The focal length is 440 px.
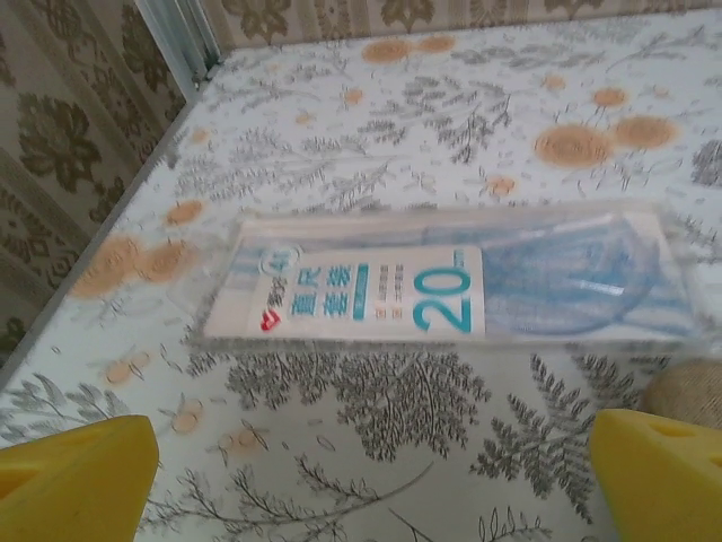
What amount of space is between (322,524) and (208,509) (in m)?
0.04

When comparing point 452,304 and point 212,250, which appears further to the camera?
point 212,250

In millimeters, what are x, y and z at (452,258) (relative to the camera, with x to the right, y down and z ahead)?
(42, -7, 212)

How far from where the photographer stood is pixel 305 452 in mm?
171

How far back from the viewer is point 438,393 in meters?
0.18

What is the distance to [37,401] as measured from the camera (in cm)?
20.5

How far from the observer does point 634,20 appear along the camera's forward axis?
0.33 metres

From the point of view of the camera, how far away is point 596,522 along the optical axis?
142mm

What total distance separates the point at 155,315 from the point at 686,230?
0.865 ft

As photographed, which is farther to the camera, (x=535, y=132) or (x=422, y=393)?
(x=535, y=132)

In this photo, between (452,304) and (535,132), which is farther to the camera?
(535,132)

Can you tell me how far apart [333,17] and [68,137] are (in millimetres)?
252

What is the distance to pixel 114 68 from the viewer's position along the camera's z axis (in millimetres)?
365

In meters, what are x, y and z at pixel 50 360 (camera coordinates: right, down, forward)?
(-0.158, 0.045, 0.218)

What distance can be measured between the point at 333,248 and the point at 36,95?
24.9 cm

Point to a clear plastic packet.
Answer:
[451,288]

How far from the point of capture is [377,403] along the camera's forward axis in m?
0.18

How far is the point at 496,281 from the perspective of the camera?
199 millimetres
